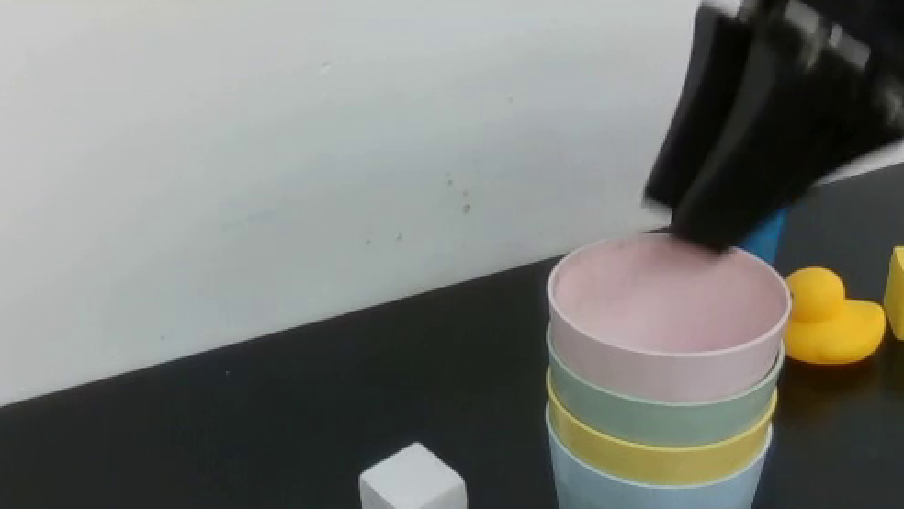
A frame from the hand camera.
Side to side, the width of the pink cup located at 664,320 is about 7.8 centimetres.
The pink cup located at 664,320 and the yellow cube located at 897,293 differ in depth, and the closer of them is the pink cup.
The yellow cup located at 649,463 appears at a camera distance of 38.6 centimetres.
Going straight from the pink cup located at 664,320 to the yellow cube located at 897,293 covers 23.1 centimetres.
